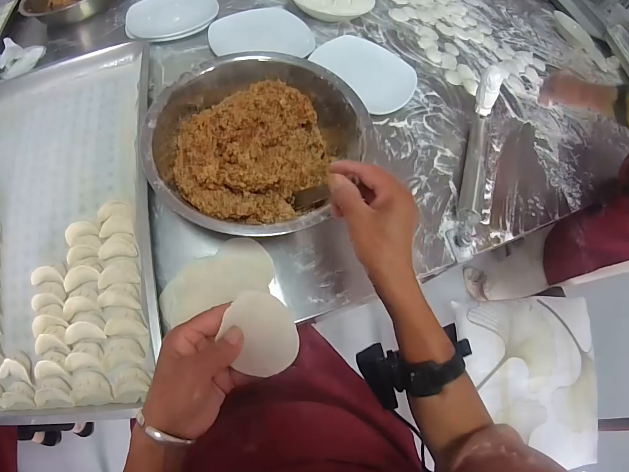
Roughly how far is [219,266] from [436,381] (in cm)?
28.4

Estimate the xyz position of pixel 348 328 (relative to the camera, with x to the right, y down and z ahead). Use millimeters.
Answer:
(104, 276, 1082)

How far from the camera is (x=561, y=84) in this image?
497 millimetres

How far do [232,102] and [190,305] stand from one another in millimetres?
253

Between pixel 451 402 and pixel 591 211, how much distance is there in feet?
1.924

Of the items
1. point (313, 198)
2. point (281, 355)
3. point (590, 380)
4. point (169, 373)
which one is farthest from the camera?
point (590, 380)

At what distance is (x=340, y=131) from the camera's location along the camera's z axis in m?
0.503

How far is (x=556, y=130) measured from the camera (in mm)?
668

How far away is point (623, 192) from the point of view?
540 millimetres

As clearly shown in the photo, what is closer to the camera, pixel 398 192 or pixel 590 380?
pixel 398 192

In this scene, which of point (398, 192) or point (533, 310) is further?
point (533, 310)

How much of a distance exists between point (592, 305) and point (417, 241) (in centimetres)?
110.7

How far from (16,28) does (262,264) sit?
87.6 cm

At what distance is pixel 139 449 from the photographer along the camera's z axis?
0.240m

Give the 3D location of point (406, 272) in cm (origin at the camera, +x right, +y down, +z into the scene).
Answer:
(8.4, 3.2, 32.7)

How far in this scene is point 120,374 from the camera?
36.2 centimetres

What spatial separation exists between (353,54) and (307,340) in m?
0.490

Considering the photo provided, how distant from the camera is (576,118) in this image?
70.9cm

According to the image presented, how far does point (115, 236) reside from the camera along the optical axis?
1.363 ft

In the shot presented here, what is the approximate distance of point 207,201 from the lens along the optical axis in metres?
0.424

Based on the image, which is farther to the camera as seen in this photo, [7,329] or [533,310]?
[533,310]

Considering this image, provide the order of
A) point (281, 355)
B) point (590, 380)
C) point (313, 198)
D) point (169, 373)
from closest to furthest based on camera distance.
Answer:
point (169, 373), point (281, 355), point (313, 198), point (590, 380)

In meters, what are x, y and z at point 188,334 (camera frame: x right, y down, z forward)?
(-0.105, 0.081, 0.288)
